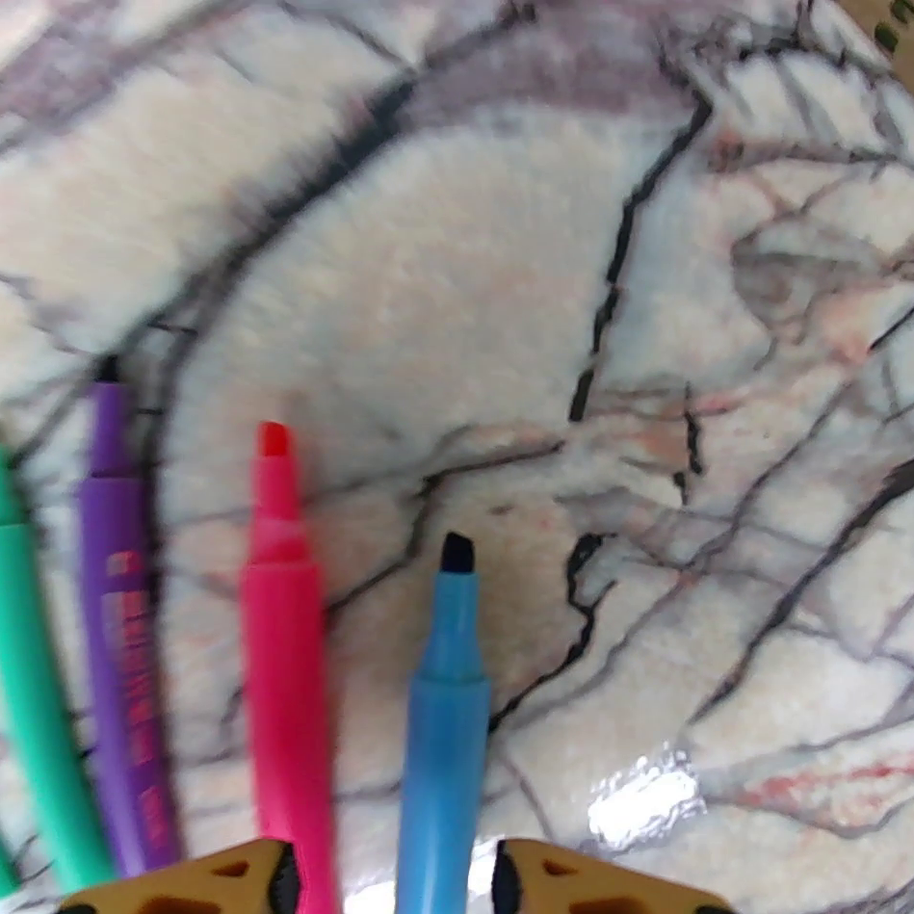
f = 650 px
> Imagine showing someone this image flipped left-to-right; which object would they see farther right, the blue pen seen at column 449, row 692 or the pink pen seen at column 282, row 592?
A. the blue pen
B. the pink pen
B
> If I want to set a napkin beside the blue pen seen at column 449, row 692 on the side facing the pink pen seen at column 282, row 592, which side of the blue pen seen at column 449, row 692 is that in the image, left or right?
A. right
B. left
B
